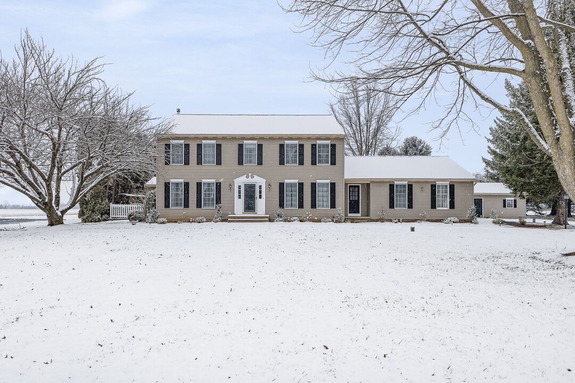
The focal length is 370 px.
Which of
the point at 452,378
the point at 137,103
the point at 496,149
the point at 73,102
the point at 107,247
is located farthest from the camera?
the point at 496,149

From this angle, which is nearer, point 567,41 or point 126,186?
point 567,41

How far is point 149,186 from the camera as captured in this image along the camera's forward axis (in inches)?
1037

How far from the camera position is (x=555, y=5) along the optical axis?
33.0 feet

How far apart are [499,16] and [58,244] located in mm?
14314

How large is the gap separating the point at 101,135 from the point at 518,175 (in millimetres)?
24984

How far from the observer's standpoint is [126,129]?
65.4ft

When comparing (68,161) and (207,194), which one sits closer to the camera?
(68,161)

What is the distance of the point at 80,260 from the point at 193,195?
43.3 ft

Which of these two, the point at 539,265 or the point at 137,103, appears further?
the point at 137,103

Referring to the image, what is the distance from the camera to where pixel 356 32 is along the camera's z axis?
9.76 meters

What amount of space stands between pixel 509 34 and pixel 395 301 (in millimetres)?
7376

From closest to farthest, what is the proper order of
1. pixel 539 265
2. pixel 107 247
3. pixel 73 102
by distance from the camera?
1. pixel 539 265
2. pixel 107 247
3. pixel 73 102

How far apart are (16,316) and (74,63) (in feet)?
53.1

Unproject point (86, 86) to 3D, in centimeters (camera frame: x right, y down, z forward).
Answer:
(-1022, -535, 1886)

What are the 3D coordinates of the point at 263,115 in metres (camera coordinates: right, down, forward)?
(-1.69, -5.32, 25.81)

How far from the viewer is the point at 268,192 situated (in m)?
22.7

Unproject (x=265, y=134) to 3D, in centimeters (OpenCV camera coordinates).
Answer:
(-131, -345, 2258)

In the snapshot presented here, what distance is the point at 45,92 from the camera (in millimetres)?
17562

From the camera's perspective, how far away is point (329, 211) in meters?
22.7

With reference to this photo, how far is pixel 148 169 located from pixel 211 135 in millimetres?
4157

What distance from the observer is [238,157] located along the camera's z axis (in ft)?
74.6

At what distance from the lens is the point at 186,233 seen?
15656 mm
